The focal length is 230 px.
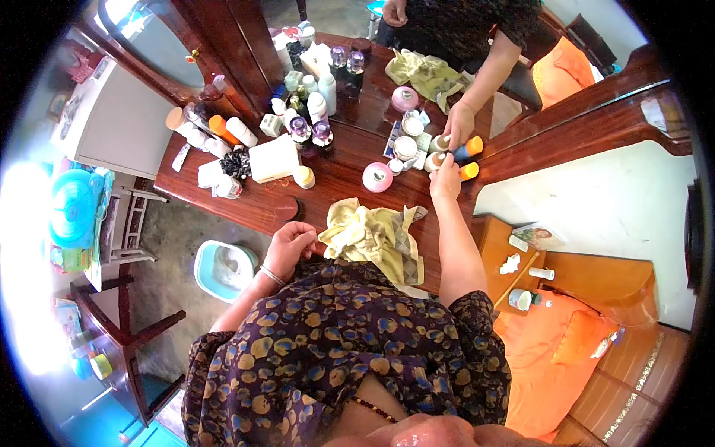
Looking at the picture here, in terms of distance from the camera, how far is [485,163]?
483 mm

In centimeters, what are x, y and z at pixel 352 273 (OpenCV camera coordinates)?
(-0.2, 5.6, 34.6)

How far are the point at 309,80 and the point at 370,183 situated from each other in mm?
338

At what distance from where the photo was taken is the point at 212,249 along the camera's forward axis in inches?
47.84

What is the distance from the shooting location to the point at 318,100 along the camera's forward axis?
1.473 feet

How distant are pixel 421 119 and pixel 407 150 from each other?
0.106m

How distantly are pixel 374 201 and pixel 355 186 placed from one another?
6.9 cm

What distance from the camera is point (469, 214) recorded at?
633mm

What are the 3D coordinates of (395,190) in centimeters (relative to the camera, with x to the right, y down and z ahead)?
(12.1, -13.4, 65.0)

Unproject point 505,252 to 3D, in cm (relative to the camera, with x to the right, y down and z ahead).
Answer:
(71.5, 7.4, 91.4)

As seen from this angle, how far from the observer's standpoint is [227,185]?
20.88 inches

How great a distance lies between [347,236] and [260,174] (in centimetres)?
28.1

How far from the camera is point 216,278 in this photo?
1213mm

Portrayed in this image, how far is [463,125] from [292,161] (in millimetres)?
462

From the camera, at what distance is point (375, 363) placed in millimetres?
191

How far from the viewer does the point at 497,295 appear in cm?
92.1

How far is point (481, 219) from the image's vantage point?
890 mm

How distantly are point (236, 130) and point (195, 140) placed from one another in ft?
0.554
